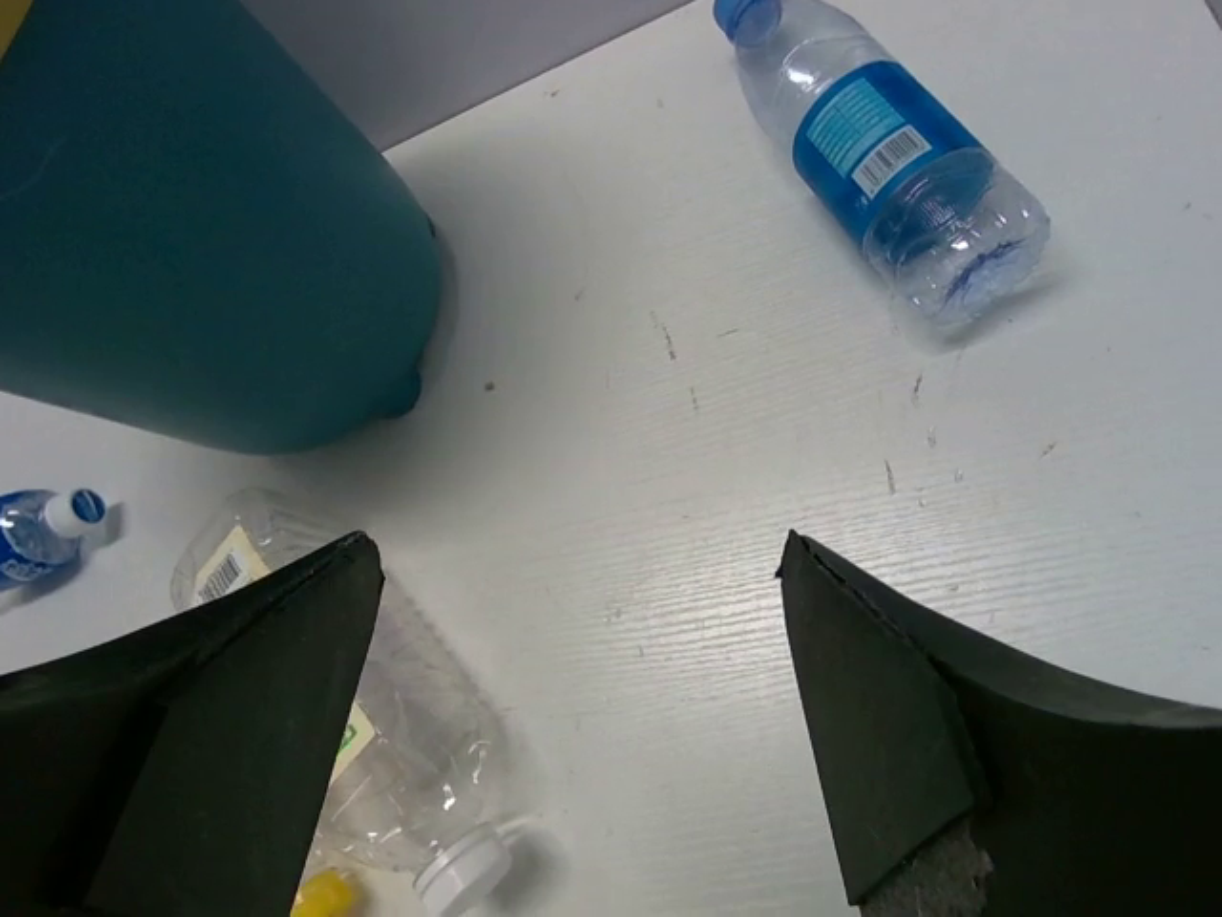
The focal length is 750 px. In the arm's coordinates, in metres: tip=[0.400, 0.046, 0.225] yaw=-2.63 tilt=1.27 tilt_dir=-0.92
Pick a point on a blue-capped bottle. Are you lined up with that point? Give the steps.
Blue-capped bottle: pixel (890, 153)
Spot straight below the gripper: (795, 660)
Error right in the image ≈ 0.069 m
Error up in the image ≈ 0.195 m
Image right, in the arm's axes = (cos(yaw), sin(yaw)) = (cos(-2.63), sin(-2.63)) = (-0.872, -0.490)
Image up, in the arm's axes = (-sin(yaw), cos(yaw)) = (0.490, -0.872)
Move = error right × image right + error up × image up = 0.069 × (-0.872, -0.490) + 0.195 × (0.490, -0.872) = (0.035, -0.204) m
New position = tip + move = (0.400, 0.046) + (0.035, -0.204) = (0.435, -0.158) m
Length of the move = √(0.035² + (-0.204)²) = 0.207 m
Lined up (within 0.02 m)? 0.207 ≥ 0.02, so no
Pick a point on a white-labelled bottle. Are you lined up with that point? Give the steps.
White-labelled bottle: pixel (363, 744)
Spot straight below the gripper: (795, 660)
Error right in the image ≈ -0.237 m
Error up in the image ≈ -0.036 m
Image right, in the arm's axes = (cos(yaw), sin(yaw)) = (cos(-2.63), sin(-2.63)) = (-0.872, -0.490)
Image up, in the arm's axes = (-sin(yaw), cos(yaw)) = (0.490, -0.872)
Move = error right × image right + error up × image up = -0.237 × (-0.872, -0.490) + (-0.036) × (0.490, -0.872) = (0.189, 0.148) m
New position = tip + move = (0.400, 0.046) + (0.189, 0.148) = (0.589, 0.194) m
Length of the move = √(0.189² + 0.148²) = 0.240 m
Lined up (within 0.02 m)? 0.240 ≥ 0.02, so no
